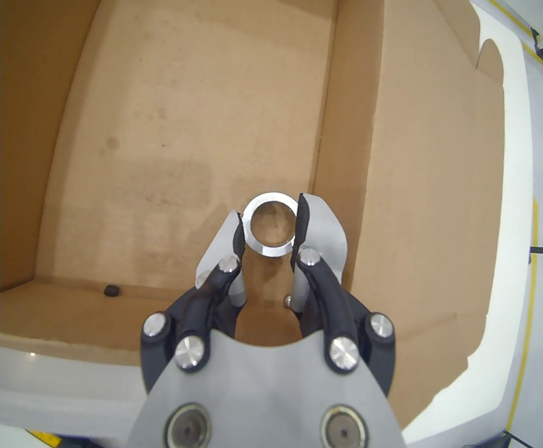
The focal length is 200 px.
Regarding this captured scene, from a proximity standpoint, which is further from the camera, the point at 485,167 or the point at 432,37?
the point at 485,167

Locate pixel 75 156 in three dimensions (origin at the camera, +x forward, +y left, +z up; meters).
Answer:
(0.139, 0.141, 0.043)

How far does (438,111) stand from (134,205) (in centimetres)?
25.5

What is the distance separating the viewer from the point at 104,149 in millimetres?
143

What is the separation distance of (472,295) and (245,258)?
0.890ft

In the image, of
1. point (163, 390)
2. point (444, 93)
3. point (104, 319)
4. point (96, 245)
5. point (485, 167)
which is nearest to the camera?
point (163, 390)

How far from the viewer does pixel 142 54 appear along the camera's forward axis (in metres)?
0.148

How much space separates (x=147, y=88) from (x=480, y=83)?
36.3 cm

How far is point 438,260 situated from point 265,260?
0.515 feet

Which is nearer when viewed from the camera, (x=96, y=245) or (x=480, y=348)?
(x=96, y=245)

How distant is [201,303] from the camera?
0.071 m

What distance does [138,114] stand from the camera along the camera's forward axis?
0.148 m

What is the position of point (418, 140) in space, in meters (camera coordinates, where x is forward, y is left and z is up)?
(0.143, -0.108, 0.055)

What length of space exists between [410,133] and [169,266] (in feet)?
0.655

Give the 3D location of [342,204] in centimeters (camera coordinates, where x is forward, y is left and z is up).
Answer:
(13.8, -4.9, 0.8)

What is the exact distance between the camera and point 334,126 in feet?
0.532

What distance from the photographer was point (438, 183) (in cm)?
16.7

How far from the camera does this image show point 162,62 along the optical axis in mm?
151

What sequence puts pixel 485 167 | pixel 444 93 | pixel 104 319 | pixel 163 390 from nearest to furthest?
1. pixel 163 390
2. pixel 104 319
3. pixel 444 93
4. pixel 485 167

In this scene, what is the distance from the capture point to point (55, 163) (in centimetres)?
13.5

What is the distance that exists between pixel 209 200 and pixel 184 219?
24mm

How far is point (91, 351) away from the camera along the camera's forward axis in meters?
0.087

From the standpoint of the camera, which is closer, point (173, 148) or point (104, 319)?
point (104, 319)
